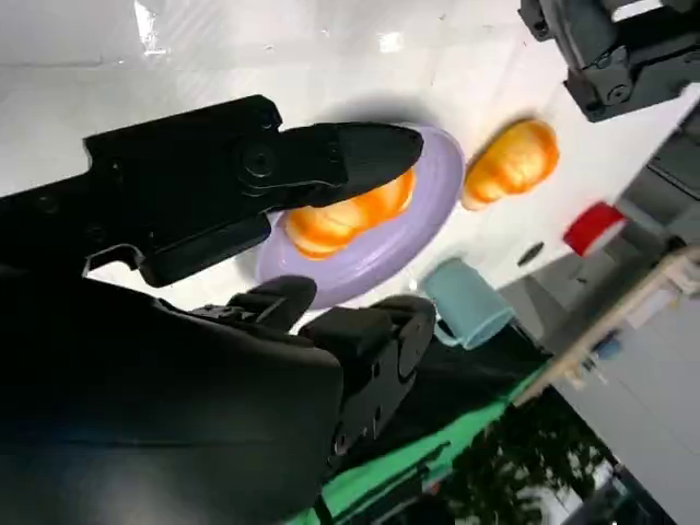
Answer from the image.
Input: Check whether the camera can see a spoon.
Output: no
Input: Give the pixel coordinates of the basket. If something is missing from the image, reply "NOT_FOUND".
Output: NOT_FOUND
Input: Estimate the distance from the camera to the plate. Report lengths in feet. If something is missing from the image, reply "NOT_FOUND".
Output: 1.3 ft
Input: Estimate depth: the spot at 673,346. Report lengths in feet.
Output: 5.6 ft
